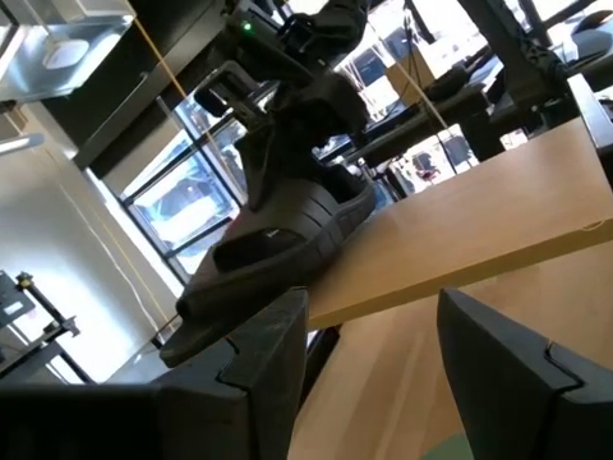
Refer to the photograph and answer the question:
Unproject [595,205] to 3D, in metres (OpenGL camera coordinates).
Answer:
(0.141, 0.012, -0.190)

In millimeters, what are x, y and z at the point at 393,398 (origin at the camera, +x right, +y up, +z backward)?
(87, -167, -402)

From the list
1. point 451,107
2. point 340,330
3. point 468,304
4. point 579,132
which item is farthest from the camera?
point 451,107

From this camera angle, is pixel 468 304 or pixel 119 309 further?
pixel 119 309

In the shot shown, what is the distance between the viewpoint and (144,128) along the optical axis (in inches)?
148.72

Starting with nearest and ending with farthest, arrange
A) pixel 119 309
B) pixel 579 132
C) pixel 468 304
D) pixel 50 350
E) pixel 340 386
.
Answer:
pixel 468 304 → pixel 579 132 → pixel 340 386 → pixel 50 350 → pixel 119 309

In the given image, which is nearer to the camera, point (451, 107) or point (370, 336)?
point (370, 336)

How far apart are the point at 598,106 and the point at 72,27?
338.9cm

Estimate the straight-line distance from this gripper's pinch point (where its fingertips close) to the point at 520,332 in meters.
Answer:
0.04

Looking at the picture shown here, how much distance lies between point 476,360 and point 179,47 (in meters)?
3.62

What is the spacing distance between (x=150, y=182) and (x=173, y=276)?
972mm

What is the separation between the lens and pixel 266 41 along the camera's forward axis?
0.44 m

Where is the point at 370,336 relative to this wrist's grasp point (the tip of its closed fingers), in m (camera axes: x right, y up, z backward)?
(0.066, -0.120, -0.428)

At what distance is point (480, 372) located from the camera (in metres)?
0.08

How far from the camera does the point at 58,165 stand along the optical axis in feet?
12.84

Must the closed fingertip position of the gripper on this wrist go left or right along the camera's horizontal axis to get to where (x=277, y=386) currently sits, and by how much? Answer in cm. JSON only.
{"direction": "left", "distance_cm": 2.4}

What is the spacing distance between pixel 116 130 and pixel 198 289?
3.88m

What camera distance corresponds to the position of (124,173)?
4055mm

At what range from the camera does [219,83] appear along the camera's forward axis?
1.248 feet

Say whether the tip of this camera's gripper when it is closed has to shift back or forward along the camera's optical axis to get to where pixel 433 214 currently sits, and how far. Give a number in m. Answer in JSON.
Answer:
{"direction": "forward", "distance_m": 0.230}

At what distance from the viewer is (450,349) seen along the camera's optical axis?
9.2 centimetres

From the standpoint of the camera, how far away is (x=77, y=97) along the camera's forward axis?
12.466 ft

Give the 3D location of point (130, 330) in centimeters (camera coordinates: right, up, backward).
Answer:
(-160.5, -92.3, -390.9)

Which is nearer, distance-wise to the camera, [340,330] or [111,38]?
[340,330]

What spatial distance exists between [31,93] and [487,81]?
12.471 feet

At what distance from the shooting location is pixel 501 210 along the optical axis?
10.30 inches

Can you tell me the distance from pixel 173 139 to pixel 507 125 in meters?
3.22
